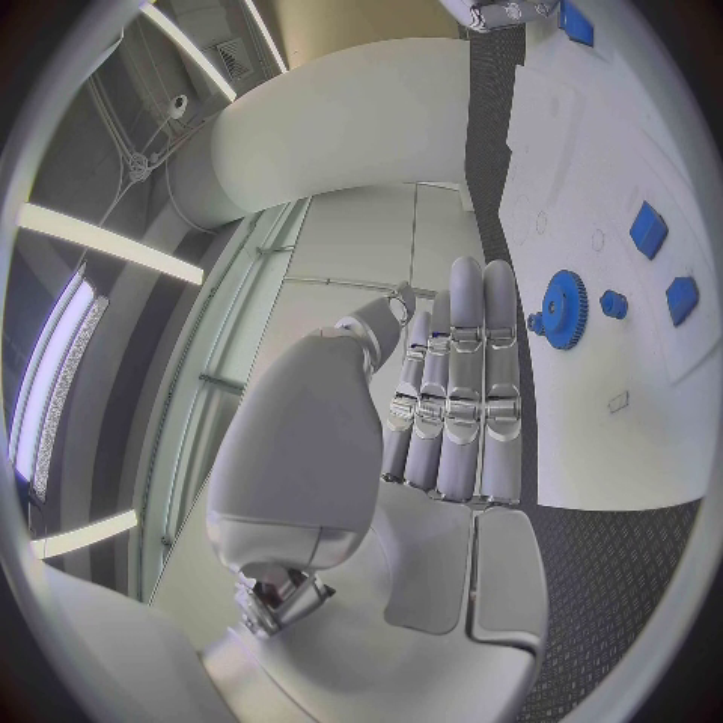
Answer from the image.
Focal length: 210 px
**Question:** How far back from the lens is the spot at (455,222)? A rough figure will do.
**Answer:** 125cm

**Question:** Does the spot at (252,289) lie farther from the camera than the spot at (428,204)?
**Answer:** yes

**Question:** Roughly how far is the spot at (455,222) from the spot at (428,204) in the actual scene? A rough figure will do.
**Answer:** 24cm

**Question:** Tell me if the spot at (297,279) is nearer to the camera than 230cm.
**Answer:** yes

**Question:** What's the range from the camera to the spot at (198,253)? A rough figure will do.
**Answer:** 135cm

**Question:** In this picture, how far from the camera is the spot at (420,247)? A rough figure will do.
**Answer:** 120cm

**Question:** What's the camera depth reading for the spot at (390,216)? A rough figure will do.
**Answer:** 131cm

